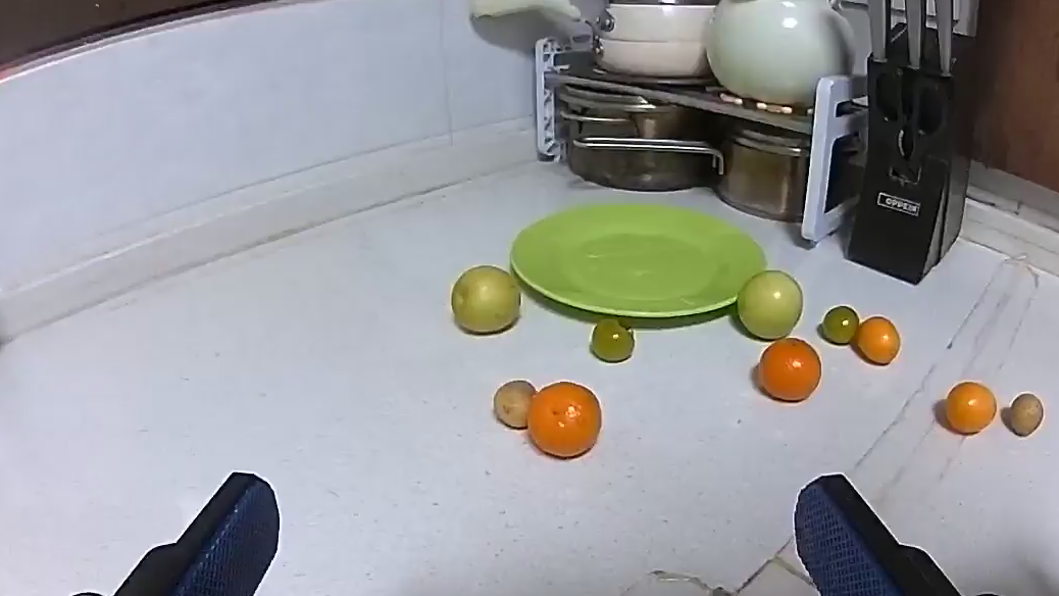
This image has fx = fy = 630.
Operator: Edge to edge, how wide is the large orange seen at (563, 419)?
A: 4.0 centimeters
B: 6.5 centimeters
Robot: A
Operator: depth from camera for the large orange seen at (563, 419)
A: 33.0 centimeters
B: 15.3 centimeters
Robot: A
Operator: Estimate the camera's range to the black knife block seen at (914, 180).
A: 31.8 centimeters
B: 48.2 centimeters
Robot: B
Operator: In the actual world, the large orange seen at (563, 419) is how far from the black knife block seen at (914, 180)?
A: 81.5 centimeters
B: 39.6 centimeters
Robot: B
